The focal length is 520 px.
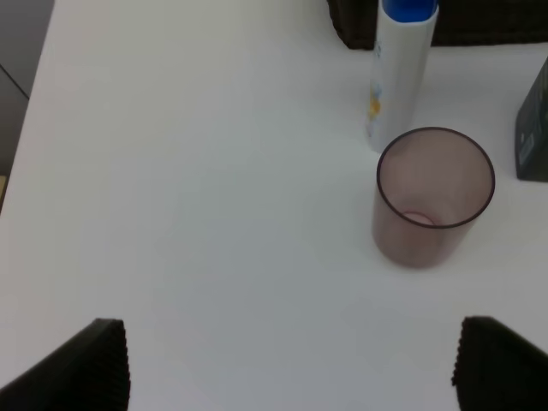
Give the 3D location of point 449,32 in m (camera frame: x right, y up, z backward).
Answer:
(0.149, 0.145, -0.446)

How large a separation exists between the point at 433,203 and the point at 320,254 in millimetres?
91

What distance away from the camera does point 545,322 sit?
35.6 cm

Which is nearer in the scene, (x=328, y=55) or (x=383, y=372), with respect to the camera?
(x=383, y=372)

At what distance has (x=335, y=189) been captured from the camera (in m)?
0.41

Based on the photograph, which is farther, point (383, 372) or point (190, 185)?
point (190, 185)

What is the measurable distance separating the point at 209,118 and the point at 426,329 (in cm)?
24.6

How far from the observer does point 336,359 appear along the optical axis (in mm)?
358

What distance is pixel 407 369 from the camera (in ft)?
1.15

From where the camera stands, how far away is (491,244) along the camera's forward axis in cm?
38.2

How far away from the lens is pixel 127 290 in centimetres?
39.4

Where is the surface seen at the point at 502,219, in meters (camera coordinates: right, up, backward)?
(0.170, -0.012, -0.390)

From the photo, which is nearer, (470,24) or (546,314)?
(546,314)

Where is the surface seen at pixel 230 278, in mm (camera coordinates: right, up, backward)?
(-32, -56, -390)

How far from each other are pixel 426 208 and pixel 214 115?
19.6 cm

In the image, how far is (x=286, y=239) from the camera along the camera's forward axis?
1.308ft

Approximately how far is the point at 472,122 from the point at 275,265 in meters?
0.20

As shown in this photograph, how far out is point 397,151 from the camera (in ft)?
1.07

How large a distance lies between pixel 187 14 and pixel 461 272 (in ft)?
1.13

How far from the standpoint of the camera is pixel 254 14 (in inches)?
19.70

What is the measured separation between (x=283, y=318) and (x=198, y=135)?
175 mm
